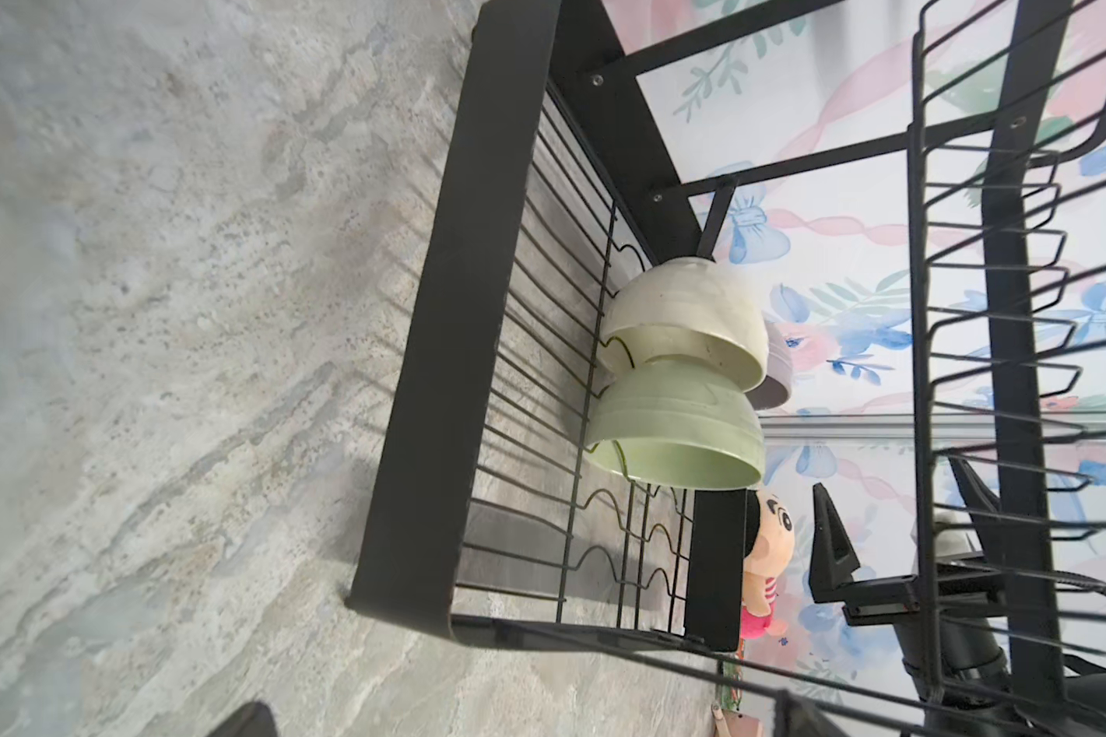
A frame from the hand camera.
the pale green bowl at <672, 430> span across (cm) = 10
